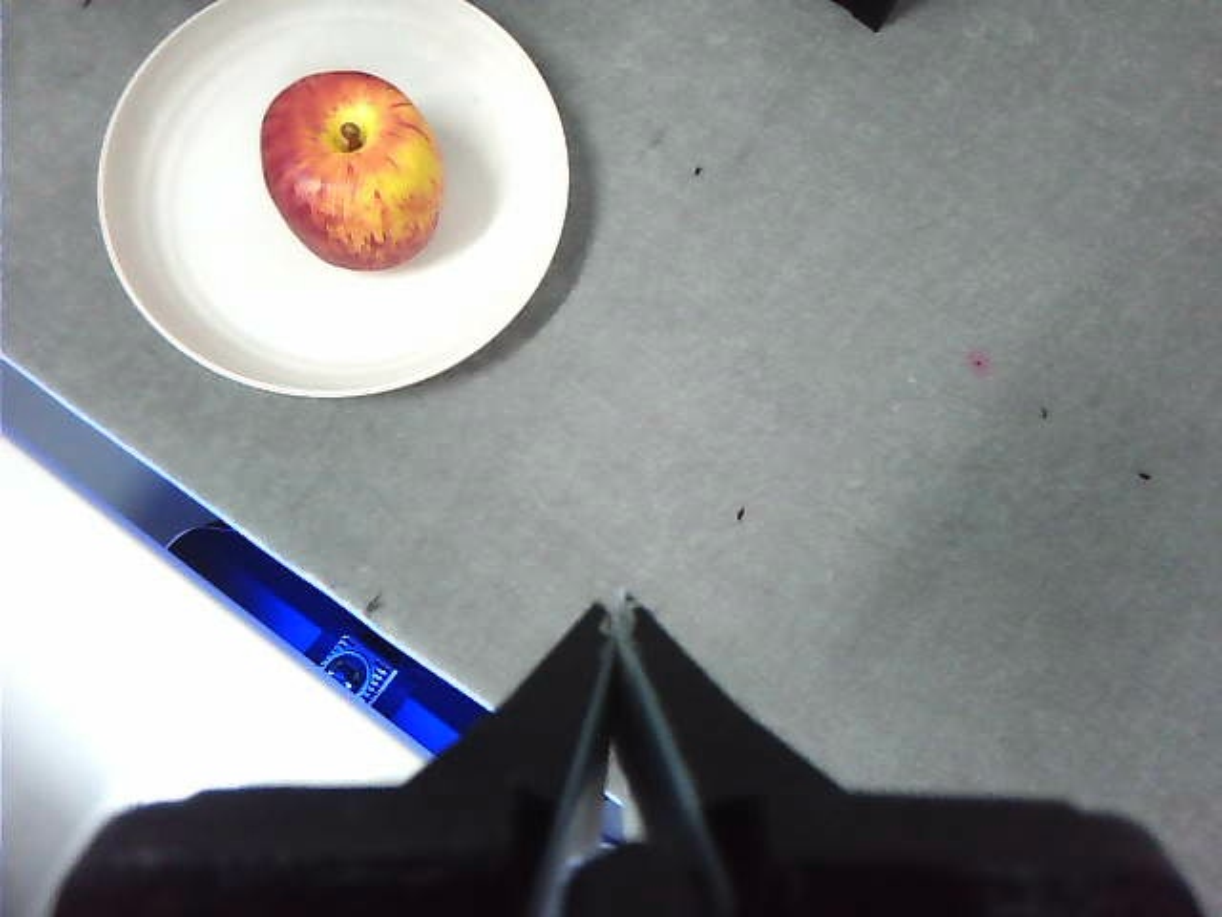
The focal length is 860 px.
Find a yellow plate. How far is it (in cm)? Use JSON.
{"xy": [231, 316], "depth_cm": 37.3}
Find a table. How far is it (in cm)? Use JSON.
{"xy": [860, 383], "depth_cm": 39.3}
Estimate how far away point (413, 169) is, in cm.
33.7
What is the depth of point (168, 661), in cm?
35.3
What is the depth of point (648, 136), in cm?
41.1
